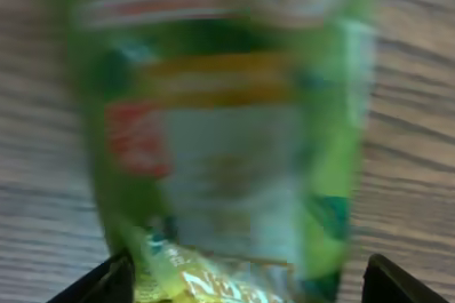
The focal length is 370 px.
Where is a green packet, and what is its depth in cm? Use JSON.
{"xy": [216, 20], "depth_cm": 9.9}
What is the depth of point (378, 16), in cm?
10.6
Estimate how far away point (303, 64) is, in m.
0.104
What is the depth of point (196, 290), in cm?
10.5
